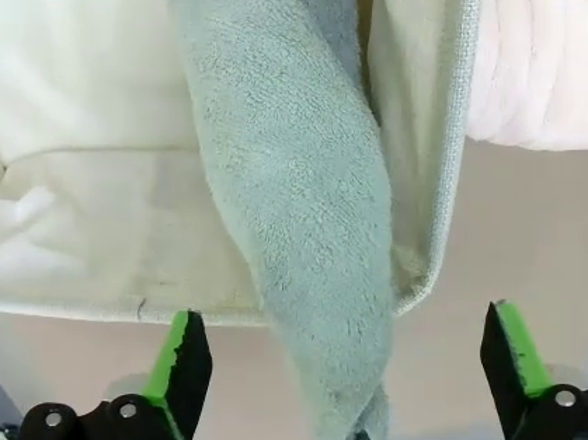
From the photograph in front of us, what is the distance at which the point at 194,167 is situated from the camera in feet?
0.991

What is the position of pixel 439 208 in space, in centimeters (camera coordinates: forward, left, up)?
(18.7, -5.5, 0.4)

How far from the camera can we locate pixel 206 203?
28.4 cm

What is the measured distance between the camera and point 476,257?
395 mm

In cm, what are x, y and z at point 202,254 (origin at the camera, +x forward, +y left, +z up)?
(25.6, 4.6, -1.8)

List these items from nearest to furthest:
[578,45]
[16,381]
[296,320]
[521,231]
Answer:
[296,320] < [578,45] < [521,231] < [16,381]

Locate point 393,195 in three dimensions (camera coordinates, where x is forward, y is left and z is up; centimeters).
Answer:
(22.3, -4.4, 1.1)

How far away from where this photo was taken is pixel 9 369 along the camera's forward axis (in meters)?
1.883

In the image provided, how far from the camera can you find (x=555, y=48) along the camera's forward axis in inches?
8.15

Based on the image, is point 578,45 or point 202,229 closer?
point 578,45

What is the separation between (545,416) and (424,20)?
13.2 cm

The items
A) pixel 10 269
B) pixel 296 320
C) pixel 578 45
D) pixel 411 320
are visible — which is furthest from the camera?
pixel 411 320

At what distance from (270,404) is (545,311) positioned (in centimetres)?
29.5

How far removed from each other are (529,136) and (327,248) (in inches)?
6.04

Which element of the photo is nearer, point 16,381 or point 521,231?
point 521,231

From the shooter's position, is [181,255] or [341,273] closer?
[341,273]

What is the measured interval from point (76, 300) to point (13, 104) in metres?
0.141

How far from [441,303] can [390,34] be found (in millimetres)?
292

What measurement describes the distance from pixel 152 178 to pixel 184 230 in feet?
0.156

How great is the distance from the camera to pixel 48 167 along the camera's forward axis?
296 mm

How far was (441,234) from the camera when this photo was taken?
19.5cm

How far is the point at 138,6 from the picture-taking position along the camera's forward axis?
0.835 feet

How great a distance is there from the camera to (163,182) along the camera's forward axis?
29.4 centimetres
